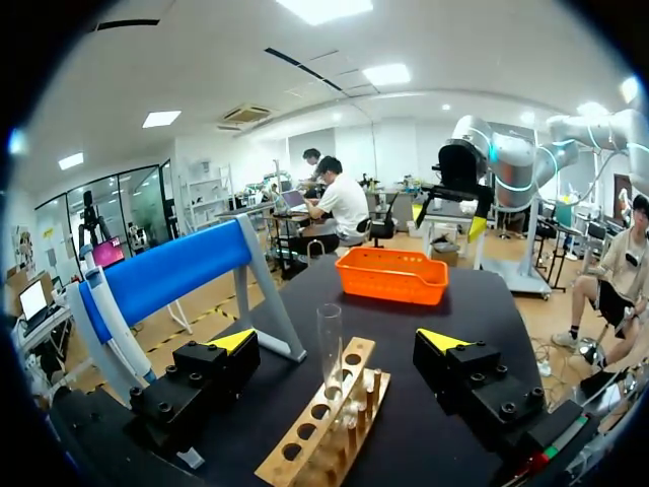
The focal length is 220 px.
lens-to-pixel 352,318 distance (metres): 0.5
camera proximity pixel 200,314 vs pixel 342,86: pixel 200,314
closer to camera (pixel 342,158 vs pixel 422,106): pixel 422,106
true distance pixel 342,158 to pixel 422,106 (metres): 2.6
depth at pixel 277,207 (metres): 2.6
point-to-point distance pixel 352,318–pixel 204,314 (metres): 1.9
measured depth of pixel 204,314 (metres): 1.8
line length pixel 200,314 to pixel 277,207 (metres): 1.6
